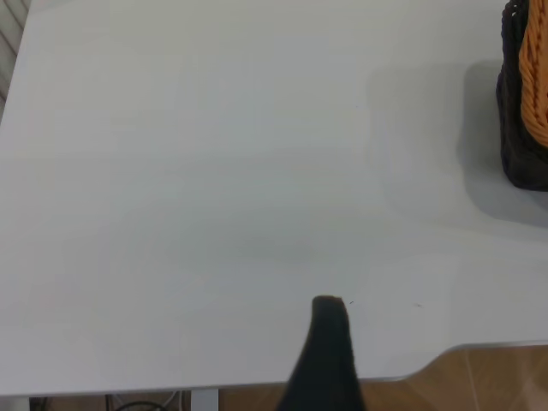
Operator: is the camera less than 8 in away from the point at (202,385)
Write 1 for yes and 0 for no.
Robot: 0
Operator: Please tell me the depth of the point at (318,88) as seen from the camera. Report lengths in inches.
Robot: 23.2 in
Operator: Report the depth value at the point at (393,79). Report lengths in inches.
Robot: 23.4 in
